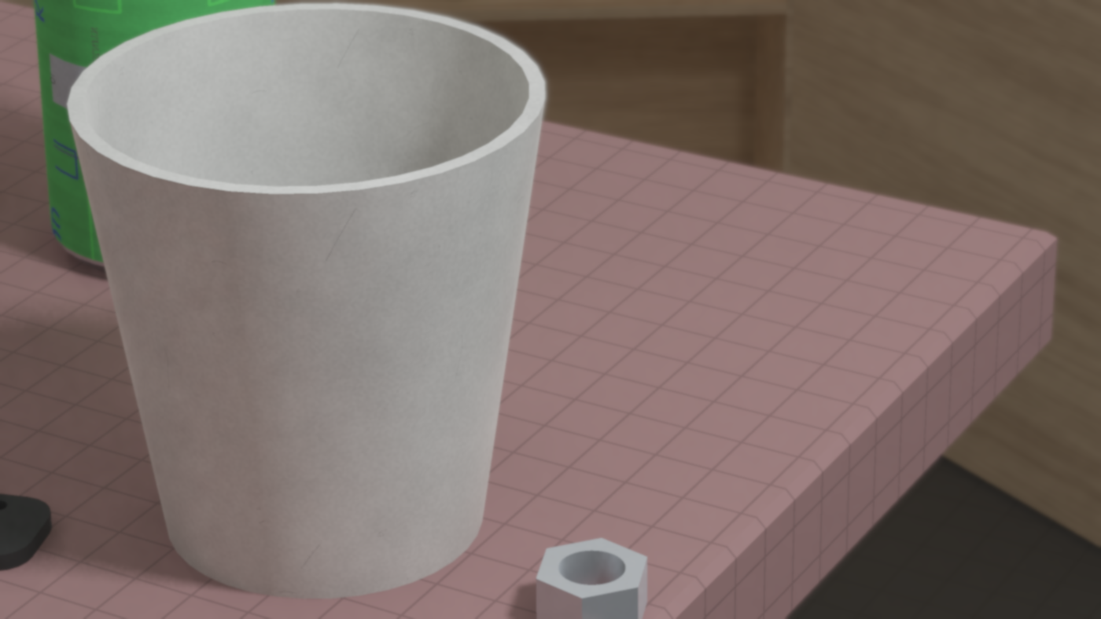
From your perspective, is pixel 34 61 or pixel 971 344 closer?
pixel 971 344

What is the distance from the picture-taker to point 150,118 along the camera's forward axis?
27.78 inches

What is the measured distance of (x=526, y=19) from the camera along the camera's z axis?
8.293 feet

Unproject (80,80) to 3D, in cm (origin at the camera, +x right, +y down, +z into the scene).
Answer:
(-8.8, -4.3, 68.5)

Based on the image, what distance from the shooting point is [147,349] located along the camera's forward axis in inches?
26.62

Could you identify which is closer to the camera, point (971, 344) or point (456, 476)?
point (456, 476)

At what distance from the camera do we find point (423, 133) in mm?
718

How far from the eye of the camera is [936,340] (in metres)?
0.785

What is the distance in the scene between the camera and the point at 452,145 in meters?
0.714

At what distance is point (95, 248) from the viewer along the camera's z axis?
81.1cm

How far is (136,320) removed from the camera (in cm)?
67.4

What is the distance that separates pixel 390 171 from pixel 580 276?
10.1cm

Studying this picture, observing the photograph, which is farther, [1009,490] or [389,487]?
[1009,490]

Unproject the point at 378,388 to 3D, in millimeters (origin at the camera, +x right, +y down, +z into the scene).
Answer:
(-31, 14, 667)

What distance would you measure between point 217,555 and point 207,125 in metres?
0.086

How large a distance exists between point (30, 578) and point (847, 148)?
6.092 feet

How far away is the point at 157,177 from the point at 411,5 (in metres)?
1.895
